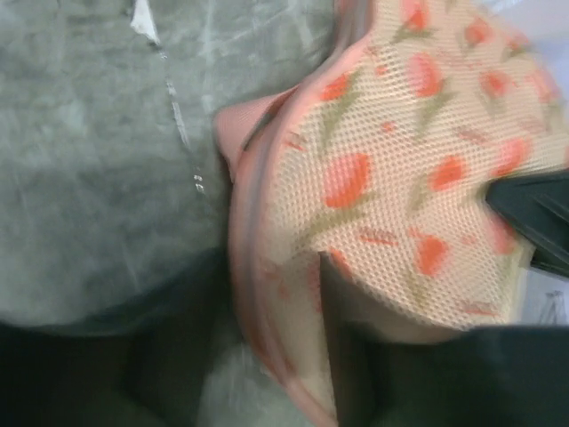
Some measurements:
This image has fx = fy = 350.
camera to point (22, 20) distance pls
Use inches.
4.2 in

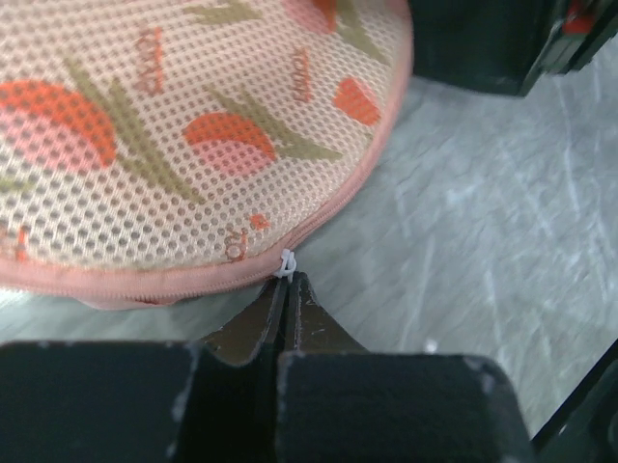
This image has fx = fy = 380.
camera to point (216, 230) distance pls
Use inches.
4.4 in

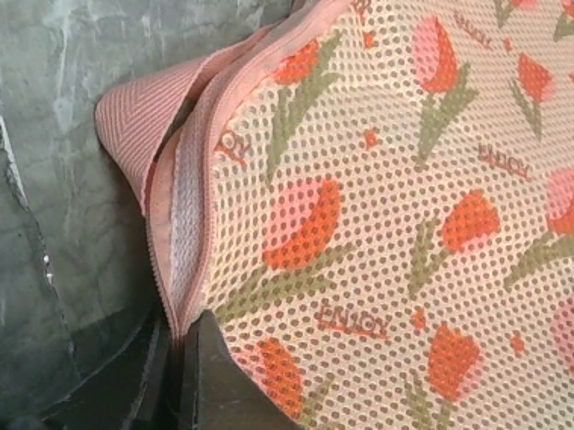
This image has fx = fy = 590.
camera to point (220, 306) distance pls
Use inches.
5.6 in

